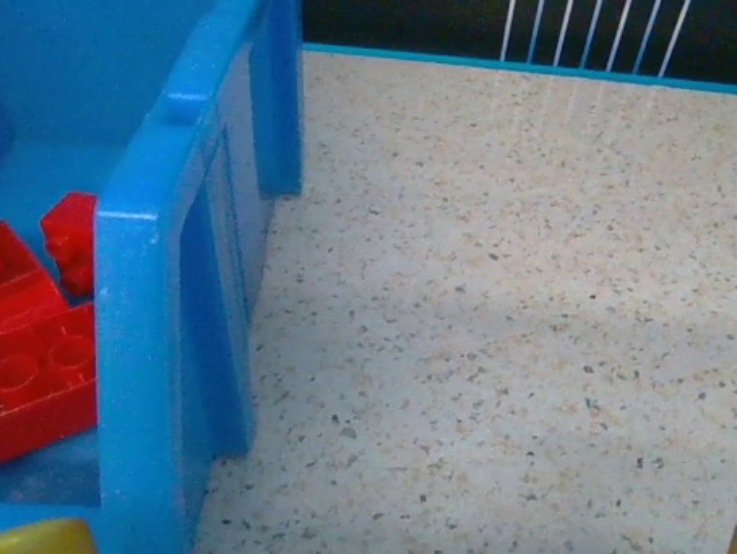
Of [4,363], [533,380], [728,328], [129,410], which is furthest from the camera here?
[728,328]

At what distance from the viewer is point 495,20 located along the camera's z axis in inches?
16.75

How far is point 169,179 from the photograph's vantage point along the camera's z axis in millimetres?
108

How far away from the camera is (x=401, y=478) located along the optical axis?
0.191 metres

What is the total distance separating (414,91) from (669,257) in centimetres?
17.7

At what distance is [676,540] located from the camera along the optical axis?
7.00 inches

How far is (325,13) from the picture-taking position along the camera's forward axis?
1.428 feet

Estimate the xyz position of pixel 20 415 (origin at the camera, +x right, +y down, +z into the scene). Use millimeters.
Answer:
(-95, 38, 176)

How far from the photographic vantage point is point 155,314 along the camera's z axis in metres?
0.104

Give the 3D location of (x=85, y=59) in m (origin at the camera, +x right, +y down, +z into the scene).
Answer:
(-0.118, -0.091, 0.277)

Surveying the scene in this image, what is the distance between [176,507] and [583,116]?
32.7 centimetres

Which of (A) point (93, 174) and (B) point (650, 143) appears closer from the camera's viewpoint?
(A) point (93, 174)

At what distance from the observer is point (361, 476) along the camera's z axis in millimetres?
191

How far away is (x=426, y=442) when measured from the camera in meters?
0.201

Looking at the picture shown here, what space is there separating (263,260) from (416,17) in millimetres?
253

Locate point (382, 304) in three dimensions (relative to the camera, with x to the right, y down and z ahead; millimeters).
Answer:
(6, 11, 246)

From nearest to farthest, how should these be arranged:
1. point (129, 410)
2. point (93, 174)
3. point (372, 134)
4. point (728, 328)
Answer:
point (129, 410) < point (728, 328) < point (93, 174) < point (372, 134)

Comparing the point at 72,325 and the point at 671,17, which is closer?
the point at 72,325

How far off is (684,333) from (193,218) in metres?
0.195

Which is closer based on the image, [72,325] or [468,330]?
[72,325]

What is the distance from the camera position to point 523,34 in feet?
1.410

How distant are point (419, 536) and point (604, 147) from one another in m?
0.247

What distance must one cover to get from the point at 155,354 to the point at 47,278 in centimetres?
12.8
